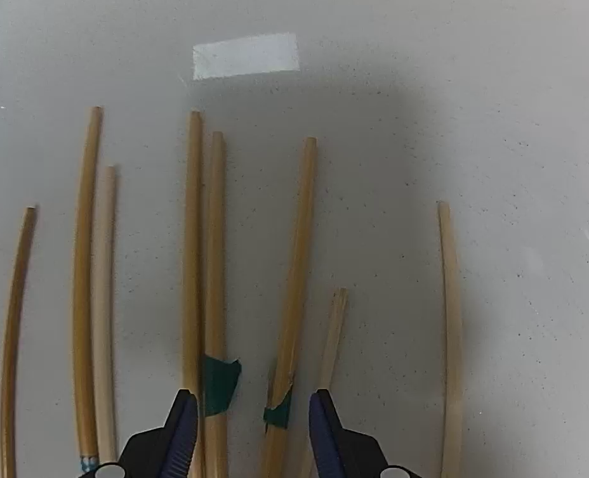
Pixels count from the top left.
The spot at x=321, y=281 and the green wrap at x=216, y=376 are 0.05 metres apart.
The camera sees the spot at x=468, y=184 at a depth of 0.15 metres.
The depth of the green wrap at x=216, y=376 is 0.14 metres.
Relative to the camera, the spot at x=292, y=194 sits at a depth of 0.16 metres.
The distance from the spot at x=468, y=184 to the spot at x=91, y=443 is 0.20 metres.
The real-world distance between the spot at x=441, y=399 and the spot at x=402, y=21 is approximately 0.18 metres.
